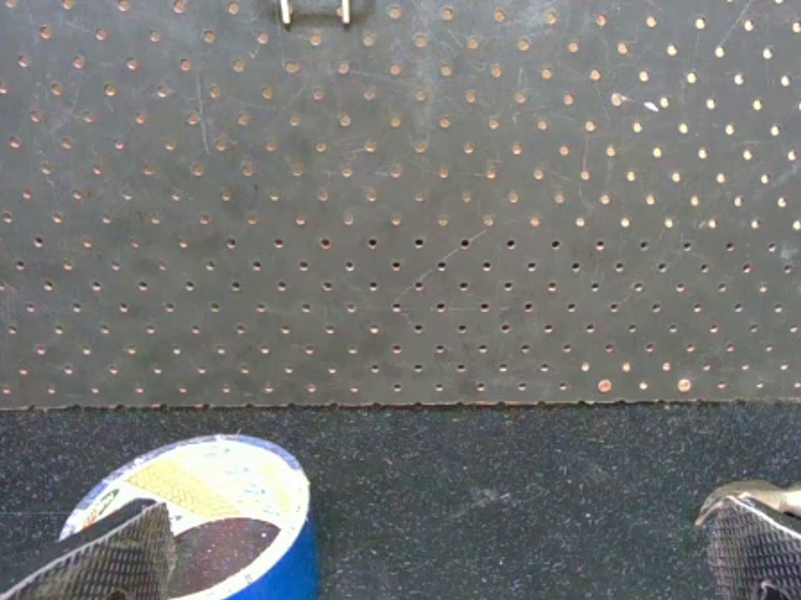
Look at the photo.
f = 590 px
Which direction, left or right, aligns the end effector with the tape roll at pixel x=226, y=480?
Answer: Easy: left.
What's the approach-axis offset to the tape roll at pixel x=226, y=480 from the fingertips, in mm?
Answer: Looks like 130 mm.
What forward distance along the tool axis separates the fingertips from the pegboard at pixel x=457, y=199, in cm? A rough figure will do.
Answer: About 24 cm along the axis.
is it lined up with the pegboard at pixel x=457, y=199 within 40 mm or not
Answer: Yes.
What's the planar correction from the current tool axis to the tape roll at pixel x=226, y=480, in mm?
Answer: Shift 104 mm to the left and 117 mm down.
